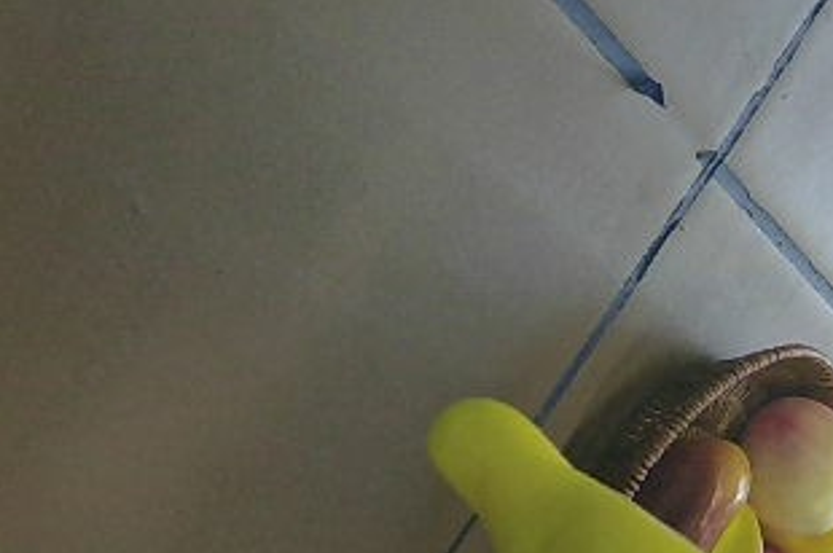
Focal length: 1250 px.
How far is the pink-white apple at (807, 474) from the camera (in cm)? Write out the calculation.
Actual span ≈ 8.2 cm
Edge pixels: (797, 398), (816, 534)
Span in pixels = √((816 - 797)² + (534 - 398)²) = 137 px
Distance = focal length × actual span / span in pixels = 1250 × 8.2 / 137 = 74.8 cm
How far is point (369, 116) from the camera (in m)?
0.483
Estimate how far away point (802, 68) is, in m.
0.692
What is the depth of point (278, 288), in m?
0.486
